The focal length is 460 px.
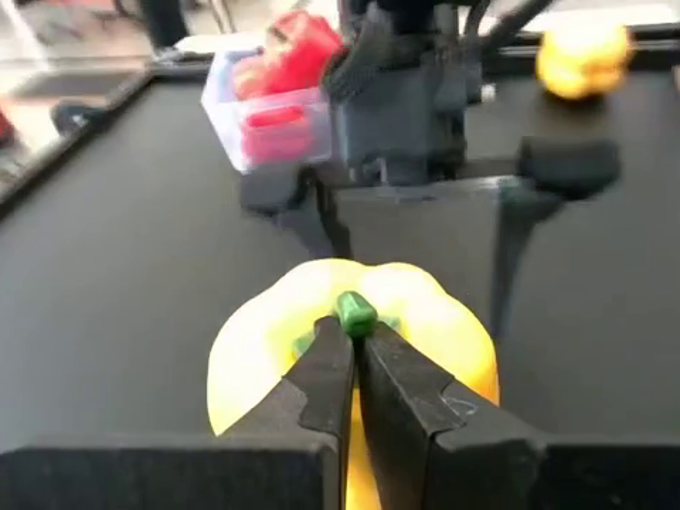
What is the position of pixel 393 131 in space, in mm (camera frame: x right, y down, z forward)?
(23, -55, 207)

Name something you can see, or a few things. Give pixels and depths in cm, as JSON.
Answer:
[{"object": "pepper", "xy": [258, 353], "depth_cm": 11.1}]

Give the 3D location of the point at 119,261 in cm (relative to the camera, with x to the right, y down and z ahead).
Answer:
(-20.5, 0.6, 41.4)

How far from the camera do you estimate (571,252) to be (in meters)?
0.354

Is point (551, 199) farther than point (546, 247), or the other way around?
point (546, 247)

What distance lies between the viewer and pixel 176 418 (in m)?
0.291

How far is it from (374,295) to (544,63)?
48.2cm

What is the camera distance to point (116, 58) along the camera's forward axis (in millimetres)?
3435

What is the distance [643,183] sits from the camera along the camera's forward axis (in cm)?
39.9

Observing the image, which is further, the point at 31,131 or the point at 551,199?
the point at 31,131

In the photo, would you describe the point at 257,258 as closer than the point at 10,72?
Yes

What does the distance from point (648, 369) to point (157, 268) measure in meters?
0.370

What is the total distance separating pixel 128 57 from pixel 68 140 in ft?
11.125

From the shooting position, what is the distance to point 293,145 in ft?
1.511

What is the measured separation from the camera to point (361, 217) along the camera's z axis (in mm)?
416

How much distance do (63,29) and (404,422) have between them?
540.3 cm

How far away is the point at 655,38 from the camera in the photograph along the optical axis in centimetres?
54.9

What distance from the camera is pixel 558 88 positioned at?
490 mm
